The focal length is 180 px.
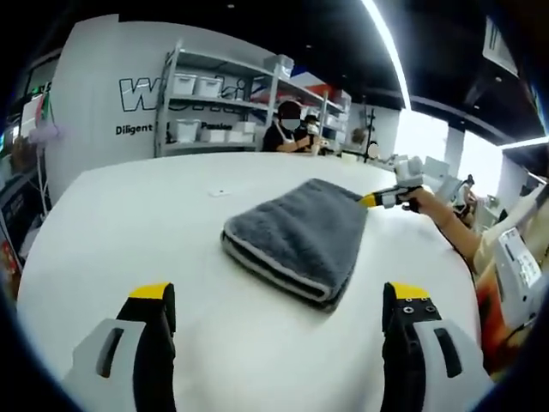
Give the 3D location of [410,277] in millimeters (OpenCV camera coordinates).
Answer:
(202, 109, 208)

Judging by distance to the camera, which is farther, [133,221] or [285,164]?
[285,164]

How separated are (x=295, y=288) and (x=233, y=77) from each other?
10.502 feet

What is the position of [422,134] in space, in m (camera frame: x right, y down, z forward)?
(4.580, -2.276, 4.077)

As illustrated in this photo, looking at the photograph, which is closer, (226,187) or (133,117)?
(226,187)

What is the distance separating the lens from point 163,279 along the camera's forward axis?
0.524ft

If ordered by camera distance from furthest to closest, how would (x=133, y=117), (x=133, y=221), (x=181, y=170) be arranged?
(x=133, y=117) → (x=181, y=170) → (x=133, y=221)

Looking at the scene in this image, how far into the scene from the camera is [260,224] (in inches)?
9.39

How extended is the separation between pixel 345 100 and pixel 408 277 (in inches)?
211.99

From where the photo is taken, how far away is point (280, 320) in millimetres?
145

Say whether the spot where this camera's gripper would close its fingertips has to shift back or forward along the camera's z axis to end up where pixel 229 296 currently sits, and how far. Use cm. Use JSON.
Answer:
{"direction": "forward", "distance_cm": 3.8}

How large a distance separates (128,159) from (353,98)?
6.423 metres

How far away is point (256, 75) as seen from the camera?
7.428 ft

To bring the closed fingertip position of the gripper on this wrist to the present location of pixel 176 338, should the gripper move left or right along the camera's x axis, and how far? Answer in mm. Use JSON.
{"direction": "left", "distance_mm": 83}

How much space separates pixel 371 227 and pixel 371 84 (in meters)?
5.491

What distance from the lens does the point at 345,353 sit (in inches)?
4.42

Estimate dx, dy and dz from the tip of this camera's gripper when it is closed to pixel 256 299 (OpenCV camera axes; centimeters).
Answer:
(-2.0, 4.4, 4.0)

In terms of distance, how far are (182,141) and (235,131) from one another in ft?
2.373

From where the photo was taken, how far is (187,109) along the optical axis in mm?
2103

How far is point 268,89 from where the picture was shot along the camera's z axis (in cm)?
290.3

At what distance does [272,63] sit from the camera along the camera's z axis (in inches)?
90.98

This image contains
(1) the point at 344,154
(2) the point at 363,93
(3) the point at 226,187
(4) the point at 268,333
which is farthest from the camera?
(2) the point at 363,93

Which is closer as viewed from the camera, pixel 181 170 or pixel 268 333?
pixel 268 333

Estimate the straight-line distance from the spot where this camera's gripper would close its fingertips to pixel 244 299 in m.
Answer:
0.065

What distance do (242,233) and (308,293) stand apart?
10.8 cm

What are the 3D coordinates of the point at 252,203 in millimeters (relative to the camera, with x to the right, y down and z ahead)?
(-54, -5, 380)

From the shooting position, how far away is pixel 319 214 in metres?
0.293
